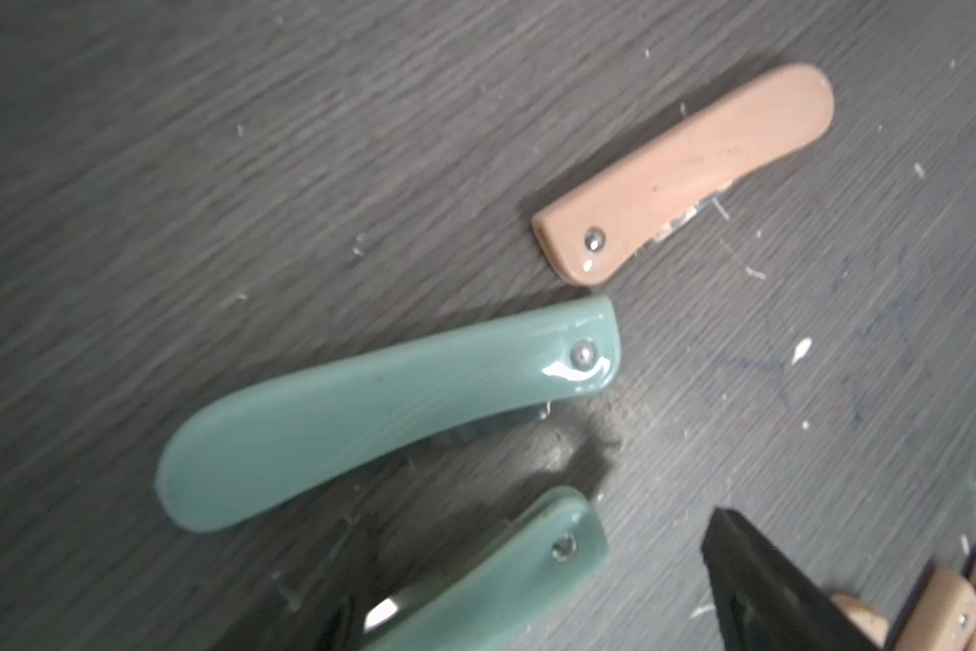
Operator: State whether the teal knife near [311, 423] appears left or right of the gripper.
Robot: left
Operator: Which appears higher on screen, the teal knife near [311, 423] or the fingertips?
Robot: the teal knife near [311, 423]
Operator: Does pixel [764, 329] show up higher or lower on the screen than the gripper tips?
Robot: higher
